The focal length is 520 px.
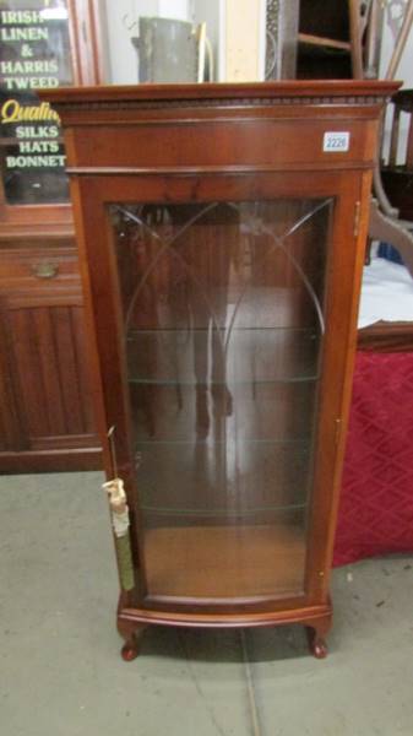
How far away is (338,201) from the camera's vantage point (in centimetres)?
81

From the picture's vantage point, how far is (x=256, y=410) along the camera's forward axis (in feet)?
3.67

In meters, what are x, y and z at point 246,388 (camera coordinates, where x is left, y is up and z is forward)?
(-0.08, -0.04, 1.09)

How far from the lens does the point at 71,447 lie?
1864 millimetres

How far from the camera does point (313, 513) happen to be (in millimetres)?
1064

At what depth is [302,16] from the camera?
1.22 metres

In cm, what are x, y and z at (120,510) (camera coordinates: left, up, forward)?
(16, -27, 100)

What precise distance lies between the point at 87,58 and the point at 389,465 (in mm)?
1336

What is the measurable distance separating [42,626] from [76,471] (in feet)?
2.14

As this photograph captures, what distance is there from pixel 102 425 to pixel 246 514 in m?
0.42

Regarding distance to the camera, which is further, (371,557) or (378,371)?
(371,557)

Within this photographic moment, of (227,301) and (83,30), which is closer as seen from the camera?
(227,301)

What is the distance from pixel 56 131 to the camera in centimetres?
156

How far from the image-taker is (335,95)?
29.1 inches

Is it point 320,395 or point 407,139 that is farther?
point 407,139

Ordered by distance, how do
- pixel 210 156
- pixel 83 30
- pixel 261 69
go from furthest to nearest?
1. pixel 83 30
2. pixel 261 69
3. pixel 210 156

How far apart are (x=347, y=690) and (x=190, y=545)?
1.51 ft

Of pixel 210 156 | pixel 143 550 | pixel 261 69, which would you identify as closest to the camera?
pixel 210 156

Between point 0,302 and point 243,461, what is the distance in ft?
3.19

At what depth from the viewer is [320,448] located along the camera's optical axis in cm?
100

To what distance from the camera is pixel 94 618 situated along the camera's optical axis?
1.34 meters

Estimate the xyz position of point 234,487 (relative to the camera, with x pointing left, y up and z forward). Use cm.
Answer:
(-6, -26, 116)

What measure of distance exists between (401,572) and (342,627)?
0.27 m
